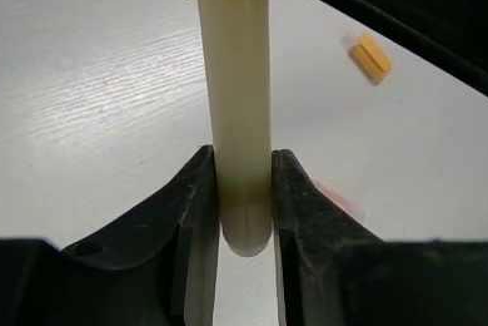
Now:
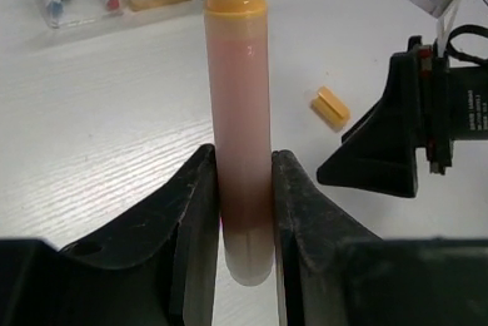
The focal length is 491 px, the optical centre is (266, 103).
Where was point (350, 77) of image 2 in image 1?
hidden
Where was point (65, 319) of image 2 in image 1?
on the gripper
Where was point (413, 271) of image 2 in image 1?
on the gripper
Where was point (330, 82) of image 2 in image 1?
hidden
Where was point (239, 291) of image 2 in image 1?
on the gripper
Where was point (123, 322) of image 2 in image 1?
on the gripper
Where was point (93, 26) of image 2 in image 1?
out of view
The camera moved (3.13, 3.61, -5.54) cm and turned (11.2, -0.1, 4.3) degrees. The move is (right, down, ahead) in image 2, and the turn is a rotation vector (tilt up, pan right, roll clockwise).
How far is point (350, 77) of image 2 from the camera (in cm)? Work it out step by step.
Match in image 1: hidden, so can't triangulate
Estimated depth ≈ 57.2 cm
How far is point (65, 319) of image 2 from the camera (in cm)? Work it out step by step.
Match in image 1: it moves with the camera, so can't triangulate
Estimated depth ≈ 3.4 cm
